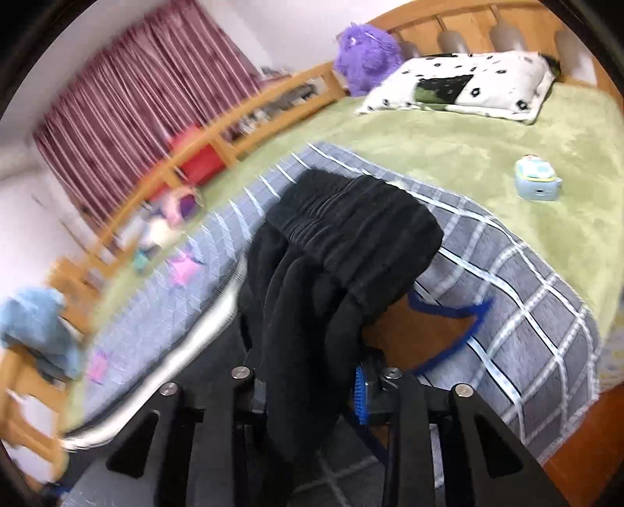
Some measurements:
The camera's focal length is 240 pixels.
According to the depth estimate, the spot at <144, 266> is sixty-nine centimetres from the camera.
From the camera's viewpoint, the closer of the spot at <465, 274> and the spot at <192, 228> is the spot at <465, 274>.
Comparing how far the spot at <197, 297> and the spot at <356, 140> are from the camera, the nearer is the spot at <197, 297>.
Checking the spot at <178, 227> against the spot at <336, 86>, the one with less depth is the spot at <178, 227>.
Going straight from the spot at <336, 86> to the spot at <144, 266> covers one hundred twenty centimetres.
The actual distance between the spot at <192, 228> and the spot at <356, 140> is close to fifty-five centimetres.
